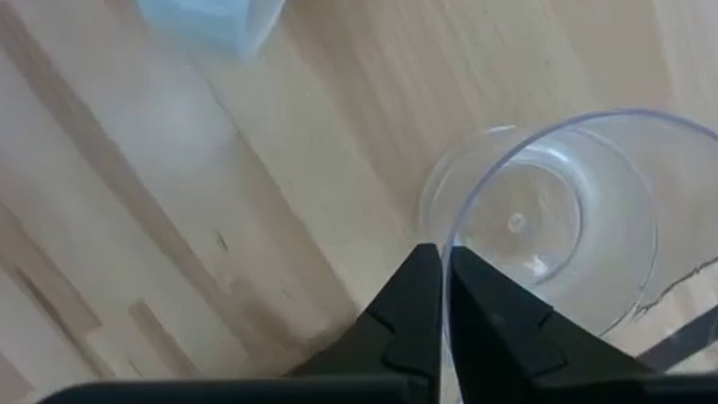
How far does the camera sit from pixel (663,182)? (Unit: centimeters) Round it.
19 centimeters
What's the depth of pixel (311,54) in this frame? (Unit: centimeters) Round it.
17 centimeters
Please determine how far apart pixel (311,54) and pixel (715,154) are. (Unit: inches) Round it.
6 inches
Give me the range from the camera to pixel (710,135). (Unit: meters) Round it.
0.19 meters
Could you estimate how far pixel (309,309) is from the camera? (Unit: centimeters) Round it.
35 centimeters
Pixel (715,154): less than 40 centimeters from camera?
Yep
